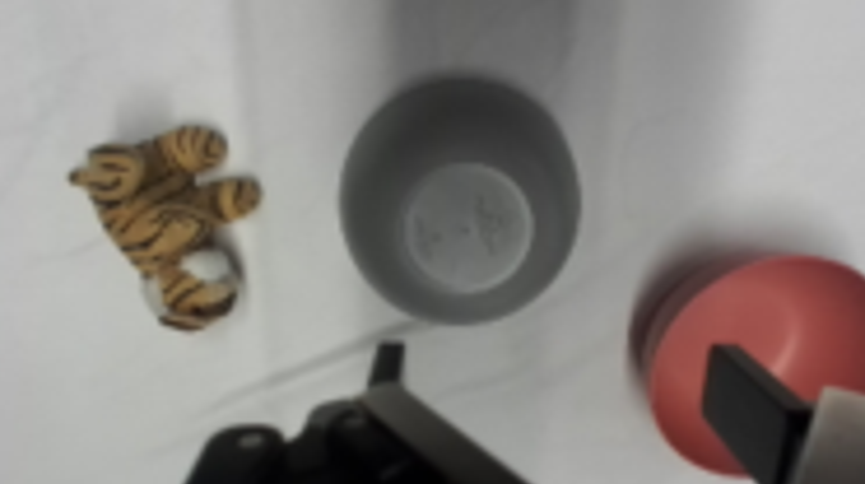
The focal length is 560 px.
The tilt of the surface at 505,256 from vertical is 86°.
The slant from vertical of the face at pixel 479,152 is 63°.
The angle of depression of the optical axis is 75°.
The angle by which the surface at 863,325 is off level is 58°.
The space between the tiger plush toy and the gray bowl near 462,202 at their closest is 6.3 centimeters.
